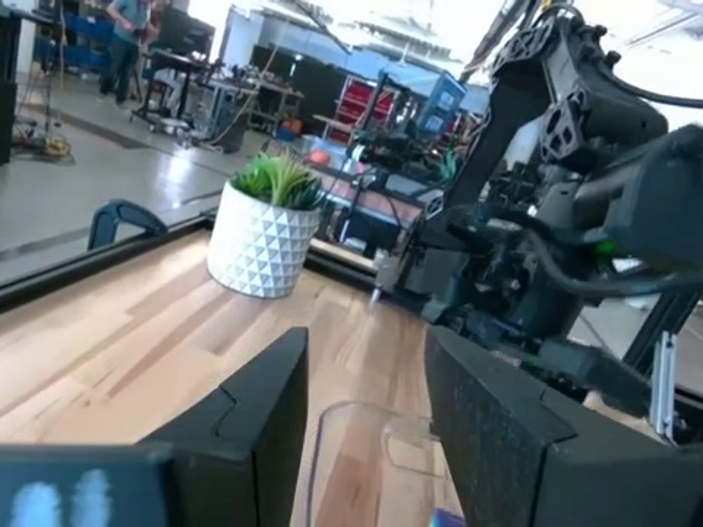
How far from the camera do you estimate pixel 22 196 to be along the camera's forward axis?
2.89 metres

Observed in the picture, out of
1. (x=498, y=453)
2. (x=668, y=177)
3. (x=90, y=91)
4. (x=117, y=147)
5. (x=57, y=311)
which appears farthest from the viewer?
(x=90, y=91)

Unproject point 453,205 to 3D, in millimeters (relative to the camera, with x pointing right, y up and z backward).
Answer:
(142, 81, -674)

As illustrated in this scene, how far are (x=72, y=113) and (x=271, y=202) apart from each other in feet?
18.29

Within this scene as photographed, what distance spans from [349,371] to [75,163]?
163.44 inches

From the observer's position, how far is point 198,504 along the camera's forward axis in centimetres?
3.9

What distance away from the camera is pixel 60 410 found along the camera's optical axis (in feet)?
1.10

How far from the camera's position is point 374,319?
2.263 feet

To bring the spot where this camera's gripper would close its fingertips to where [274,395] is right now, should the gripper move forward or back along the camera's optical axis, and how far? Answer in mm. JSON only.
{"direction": "back", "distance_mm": 39}

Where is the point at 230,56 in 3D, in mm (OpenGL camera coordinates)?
(-1297, 2220, -5027)

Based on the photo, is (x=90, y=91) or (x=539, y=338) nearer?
(x=539, y=338)

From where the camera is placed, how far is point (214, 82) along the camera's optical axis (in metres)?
5.01

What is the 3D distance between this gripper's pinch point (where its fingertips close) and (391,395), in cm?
42.2

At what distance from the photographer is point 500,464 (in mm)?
72

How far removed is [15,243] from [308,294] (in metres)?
2.35

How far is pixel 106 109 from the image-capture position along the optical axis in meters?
5.31

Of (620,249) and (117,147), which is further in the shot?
(117,147)

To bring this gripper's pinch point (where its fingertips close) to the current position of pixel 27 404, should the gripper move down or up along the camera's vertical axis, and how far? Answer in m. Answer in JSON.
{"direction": "down", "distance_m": 0.082}

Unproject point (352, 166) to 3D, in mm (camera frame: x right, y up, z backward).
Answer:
(1, 390, -1913)

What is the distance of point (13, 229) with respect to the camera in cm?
246.7

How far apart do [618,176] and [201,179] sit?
15.578 feet

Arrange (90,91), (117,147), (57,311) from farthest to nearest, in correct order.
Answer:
1. (90,91)
2. (117,147)
3. (57,311)

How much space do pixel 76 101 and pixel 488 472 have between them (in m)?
6.22

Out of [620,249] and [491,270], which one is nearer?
[620,249]

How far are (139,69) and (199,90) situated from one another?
2.228ft

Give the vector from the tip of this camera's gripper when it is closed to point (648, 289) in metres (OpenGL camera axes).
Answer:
(0.157, 0.006, -0.155)

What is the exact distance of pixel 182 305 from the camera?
53.5 centimetres
